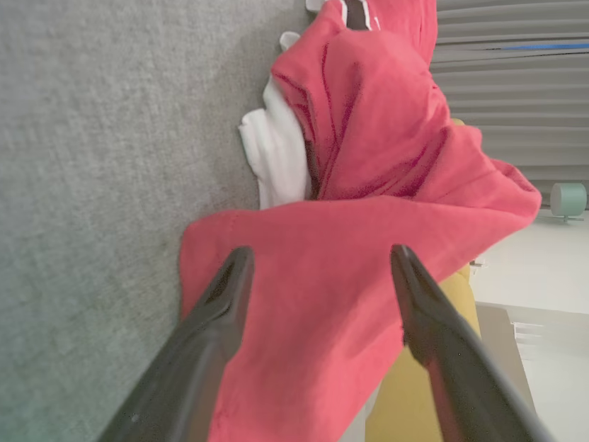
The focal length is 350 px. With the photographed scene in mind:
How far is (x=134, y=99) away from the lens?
125 millimetres

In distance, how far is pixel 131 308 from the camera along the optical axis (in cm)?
12.6

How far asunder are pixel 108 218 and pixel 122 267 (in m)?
0.02

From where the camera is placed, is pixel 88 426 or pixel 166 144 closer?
pixel 88 426

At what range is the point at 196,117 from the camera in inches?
5.98

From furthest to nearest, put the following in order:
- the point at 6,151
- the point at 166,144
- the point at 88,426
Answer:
the point at 166,144
the point at 88,426
the point at 6,151

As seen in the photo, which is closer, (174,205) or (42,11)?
(42,11)

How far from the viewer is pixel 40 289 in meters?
0.10

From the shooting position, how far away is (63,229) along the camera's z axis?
10.3cm

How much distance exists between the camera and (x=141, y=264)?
13.0 cm

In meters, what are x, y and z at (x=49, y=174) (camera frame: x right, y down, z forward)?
(-0.067, -0.013, 0.099)

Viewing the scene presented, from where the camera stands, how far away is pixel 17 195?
0.301ft

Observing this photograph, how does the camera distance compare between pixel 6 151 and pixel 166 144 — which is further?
pixel 166 144

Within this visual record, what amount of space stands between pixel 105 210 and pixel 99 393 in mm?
61

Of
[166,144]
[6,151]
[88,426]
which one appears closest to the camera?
[6,151]

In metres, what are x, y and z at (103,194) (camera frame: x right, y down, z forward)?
(-0.061, -0.008, 0.115)

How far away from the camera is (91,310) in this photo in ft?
0.37

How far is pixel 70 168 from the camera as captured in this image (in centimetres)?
10.5

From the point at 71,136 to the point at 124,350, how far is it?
0.07 metres

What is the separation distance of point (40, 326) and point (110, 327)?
0.92 inches

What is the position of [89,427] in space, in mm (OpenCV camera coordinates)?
(-66, 67, 113)

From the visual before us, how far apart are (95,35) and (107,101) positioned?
0.02 metres

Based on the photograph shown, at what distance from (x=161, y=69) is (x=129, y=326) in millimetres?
95
